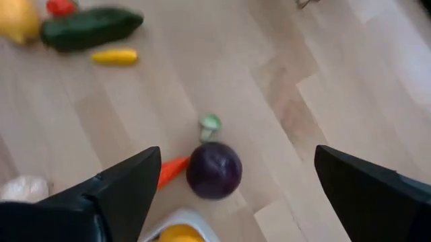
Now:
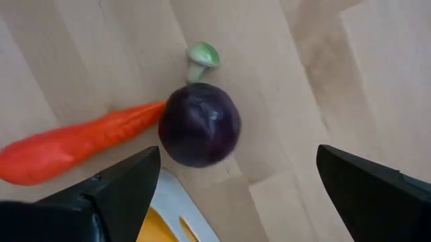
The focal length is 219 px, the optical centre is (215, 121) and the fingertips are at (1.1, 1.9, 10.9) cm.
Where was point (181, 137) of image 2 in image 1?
[202, 179]
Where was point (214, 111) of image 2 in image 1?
[223, 158]
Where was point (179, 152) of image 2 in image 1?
[201, 190]
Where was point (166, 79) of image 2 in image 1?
[186, 140]
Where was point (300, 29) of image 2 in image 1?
[272, 98]
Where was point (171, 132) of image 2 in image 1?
[195, 176]
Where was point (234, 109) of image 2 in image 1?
[236, 157]
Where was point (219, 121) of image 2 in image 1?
[227, 165]
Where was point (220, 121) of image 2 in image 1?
[228, 165]
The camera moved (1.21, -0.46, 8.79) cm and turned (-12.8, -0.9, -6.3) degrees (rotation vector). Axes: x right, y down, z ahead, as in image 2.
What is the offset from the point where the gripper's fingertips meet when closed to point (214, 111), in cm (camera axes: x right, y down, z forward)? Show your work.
Same point in image 1: (223, 158)
Lens distortion: small
With the camera's turn undone = (223, 158) rotated by (12.8, 0.9, 6.3) degrees = (225, 110)
Disparity in x = 225 - 214 = 11 px
Pixels from centre = 225 - 215 = 10 px
Depth = (focal length * move right - pixels from centre * move ahead) / disparity = (219 * 1.21 - 10 * 8.79) / 11 = (264.99 - 87.9) / 11 = 177.09 / 11 = 16.1 cm
Right of the camera = (x - centre x) * depth / focal length = (214 - 215) * 16.1 / 219 = -0.1 cm
Down from the camera = (y - centre y) * depth / focal length = (111 - 121) * 16.1 / 219 = -0.7 cm
From the fingertips = (right, down, depth) - fingertips = (-0.1, -0.7, 16.1) - (1.1, 1.9, 10.9) = (-1.2, -2.6, 5.2) cm
Between the fingers? no
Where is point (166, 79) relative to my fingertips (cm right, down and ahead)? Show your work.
Same point in image 1: (186, 140)
Lens distortion: small
With the camera's turn undone = (186, 140) rotated by (12.8, 0.9, 6.3) degrees = (190, 88)
Disparity in x = 190 - 166 = 24 px
Pixels from centre = 190 - 215 = -25 px
Depth = (focal length * move right - pixels from centre * move ahead) / disparity = (219 * 1.21 - (-25) * 8.79) / 24 = (264.99 - (-219.75)) / 24 = 484.74 / 24 = 20.2 cm
Right of the camera = (x - centre x) * depth / focal length = (166 - 215) * 20.2 / 219 = -4.5 cm
Down from the camera = (y - centre y) * depth / focal length = (79 - 121) * 20.2 / 219 = -3.9 cm
From the fingertips = (right, down, depth) - fingertips = (-4.5, -3.9, 20.2) - (1.1, 1.9, 10.9) = (-5.6, -5.8, 9.3) cm
Between the fingers? no
